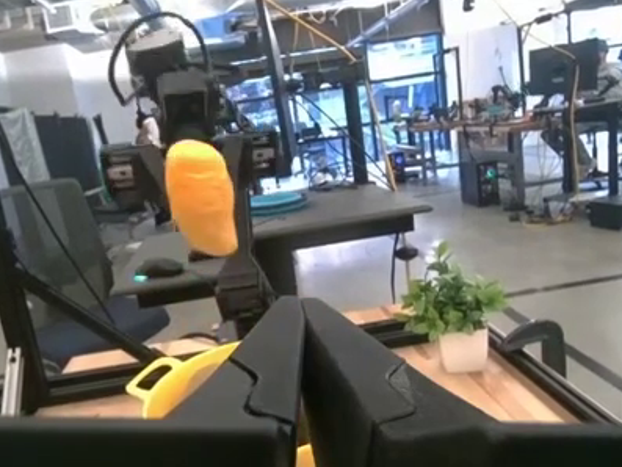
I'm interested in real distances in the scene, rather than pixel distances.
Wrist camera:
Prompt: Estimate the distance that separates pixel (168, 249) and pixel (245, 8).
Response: ~450.5 centimetres

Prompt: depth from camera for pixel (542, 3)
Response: I'd estimate 536.3 centimetres.

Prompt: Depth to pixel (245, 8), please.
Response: I'd estimate 523.3 centimetres.

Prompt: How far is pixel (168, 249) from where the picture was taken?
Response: It's 142.9 centimetres away.

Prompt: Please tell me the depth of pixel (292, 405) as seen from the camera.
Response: 6.3 centimetres or so.

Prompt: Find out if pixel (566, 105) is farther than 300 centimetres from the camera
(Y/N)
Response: Y

